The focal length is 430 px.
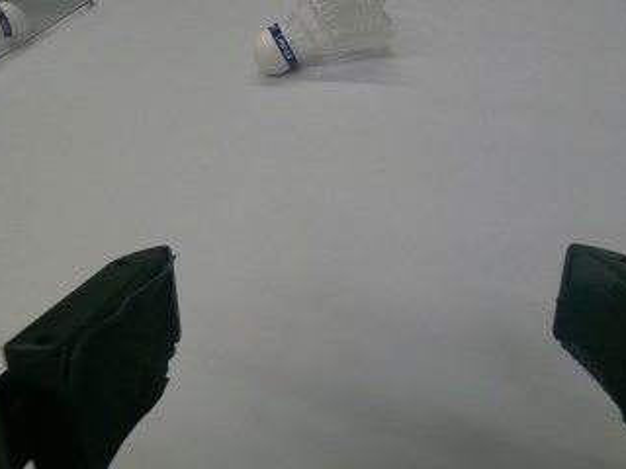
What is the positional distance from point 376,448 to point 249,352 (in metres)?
0.05

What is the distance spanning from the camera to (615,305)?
0.243 feet

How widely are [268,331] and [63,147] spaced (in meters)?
0.19

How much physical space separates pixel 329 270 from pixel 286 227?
0.100 ft

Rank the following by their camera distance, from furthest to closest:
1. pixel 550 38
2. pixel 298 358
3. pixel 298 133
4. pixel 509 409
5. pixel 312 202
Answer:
pixel 550 38, pixel 298 133, pixel 312 202, pixel 298 358, pixel 509 409

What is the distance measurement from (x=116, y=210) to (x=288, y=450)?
0.468 feet

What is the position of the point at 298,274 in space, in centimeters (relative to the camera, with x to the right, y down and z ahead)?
(-0.6, 1.6, 16.5)

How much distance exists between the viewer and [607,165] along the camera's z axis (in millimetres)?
173

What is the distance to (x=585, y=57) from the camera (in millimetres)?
224

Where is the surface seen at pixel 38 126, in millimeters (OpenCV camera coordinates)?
(-174, -69, 275)

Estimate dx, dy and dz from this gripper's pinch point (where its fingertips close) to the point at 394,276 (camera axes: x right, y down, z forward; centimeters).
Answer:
(1.7, 0.9, 4.4)

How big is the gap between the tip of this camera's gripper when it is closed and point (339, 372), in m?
0.05

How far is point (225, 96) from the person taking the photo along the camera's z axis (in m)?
0.26

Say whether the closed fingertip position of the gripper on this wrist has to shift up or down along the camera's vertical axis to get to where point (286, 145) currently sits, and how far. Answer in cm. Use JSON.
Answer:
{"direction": "up", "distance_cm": 5.2}

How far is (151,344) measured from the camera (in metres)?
0.08

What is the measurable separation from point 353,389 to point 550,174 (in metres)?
0.12

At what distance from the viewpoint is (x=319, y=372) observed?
138mm

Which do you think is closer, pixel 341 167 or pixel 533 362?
pixel 533 362

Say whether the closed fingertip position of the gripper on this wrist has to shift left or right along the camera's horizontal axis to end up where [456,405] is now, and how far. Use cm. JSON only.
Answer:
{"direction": "right", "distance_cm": 2.9}

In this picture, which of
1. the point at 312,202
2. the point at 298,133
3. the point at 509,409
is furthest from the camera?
the point at 298,133

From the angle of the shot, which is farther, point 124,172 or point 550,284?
point 124,172

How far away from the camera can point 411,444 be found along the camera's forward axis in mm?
119

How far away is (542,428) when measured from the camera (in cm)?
11.5

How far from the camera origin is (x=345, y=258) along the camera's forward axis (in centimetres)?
16.5

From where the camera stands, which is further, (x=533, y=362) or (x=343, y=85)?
(x=343, y=85)

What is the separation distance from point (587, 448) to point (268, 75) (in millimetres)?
245

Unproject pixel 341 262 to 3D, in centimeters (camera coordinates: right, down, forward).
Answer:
(1.1, 1.1, 16.4)
